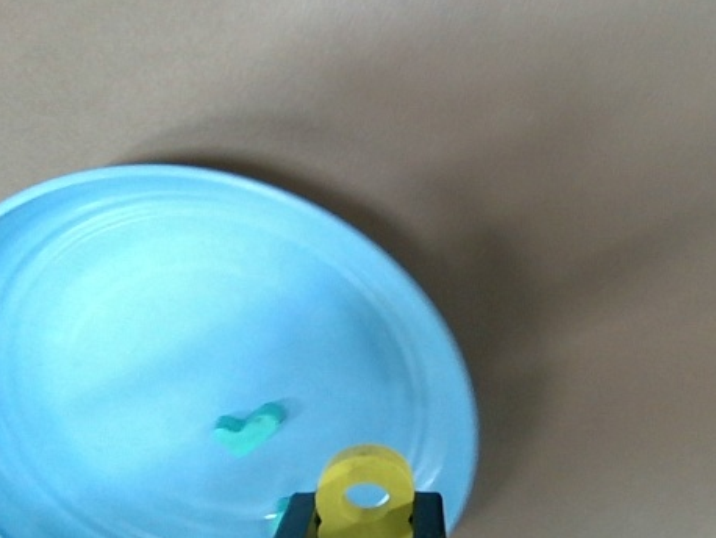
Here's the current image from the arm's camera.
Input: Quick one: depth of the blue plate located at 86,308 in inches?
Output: 8.8
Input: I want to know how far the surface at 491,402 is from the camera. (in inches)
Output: 9.1
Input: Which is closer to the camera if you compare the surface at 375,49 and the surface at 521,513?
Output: surface at 375,49
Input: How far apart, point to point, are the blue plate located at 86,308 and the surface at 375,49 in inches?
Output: 5.4
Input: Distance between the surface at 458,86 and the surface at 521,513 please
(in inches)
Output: 6.9
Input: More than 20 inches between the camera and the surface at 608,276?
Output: no
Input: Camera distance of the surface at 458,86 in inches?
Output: 7.5
